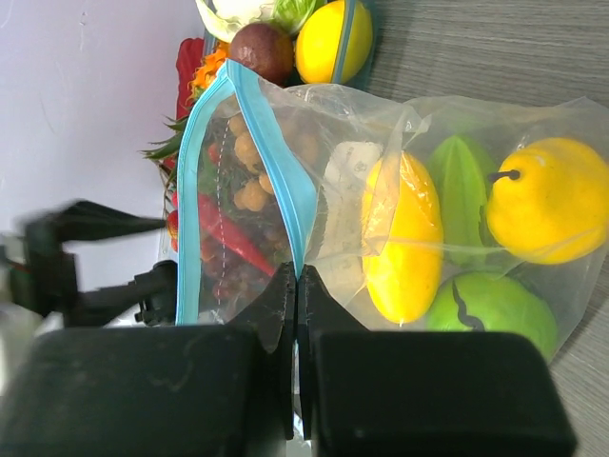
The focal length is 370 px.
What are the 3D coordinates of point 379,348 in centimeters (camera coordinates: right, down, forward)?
(0.7, 1.1, 3.4)

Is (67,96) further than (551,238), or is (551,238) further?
(67,96)

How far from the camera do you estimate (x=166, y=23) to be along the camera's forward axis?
2.121ft

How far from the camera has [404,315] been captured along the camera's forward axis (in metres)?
0.246

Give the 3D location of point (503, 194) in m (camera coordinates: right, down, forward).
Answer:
(0.120, -0.020, 0.225)

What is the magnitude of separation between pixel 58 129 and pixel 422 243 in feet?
2.141

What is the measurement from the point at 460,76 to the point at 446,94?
0.66 inches

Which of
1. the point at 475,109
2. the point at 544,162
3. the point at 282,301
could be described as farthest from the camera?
the point at 475,109

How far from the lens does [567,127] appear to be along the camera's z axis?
24.8 centimetres

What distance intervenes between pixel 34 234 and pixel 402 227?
23.9cm

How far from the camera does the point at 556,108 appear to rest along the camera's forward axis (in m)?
0.254

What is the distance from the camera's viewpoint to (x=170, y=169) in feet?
1.504

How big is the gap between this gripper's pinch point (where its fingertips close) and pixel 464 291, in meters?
0.152

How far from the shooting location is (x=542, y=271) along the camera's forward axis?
0.253 m

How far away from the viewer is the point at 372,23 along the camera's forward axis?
34.2cm

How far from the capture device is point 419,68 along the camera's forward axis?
1.091 ft

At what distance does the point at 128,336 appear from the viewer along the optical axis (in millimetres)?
35

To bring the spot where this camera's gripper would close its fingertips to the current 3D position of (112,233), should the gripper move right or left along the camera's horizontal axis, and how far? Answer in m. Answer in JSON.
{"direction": "left", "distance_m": 0.153}

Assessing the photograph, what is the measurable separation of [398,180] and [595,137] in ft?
0.424

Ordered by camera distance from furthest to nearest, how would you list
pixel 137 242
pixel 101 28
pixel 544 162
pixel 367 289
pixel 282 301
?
1. pixel 137 242
2. pixel 101 28
3. pixel 367 289
4. pixel 544 162
5. pixel 282 301

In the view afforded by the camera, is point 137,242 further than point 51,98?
Yes

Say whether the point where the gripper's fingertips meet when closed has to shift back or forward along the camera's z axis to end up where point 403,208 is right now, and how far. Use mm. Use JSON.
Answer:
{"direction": "forward", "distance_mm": 96}

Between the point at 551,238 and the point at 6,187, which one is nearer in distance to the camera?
the point at 551,238

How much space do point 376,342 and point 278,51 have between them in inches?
14.07

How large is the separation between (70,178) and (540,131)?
2.374ft

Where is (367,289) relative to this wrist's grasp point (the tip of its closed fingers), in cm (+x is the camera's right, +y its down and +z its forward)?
(4.5, 2.4, 10.5)

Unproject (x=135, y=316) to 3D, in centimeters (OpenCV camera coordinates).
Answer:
(-23.1, 12.0, 50.3)
